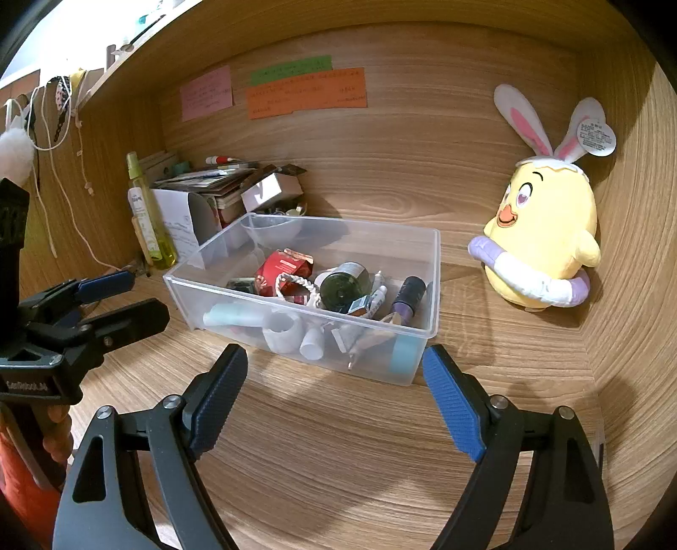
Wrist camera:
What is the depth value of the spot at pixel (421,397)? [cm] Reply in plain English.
The spot at pixel (421,397) is at a depth of 19.4 centimetres.

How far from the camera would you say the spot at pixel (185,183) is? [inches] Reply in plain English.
The camera is separated from the spot at pixel (185,183) by 13.9 inches.

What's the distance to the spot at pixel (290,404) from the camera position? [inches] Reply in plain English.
Relative to the camera, the spot at pixel (290,404) sits at a depth of 7.8 inches.

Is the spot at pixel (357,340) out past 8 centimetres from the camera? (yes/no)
Yes

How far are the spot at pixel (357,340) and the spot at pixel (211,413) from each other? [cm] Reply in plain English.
The spot at pixel (357,340) and the spot at pixel (211,413) are 12.6 centimetres apart.

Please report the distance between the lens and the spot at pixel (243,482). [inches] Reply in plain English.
The range from the camera to the spot at pixel (243,482) is 5.5 inches.

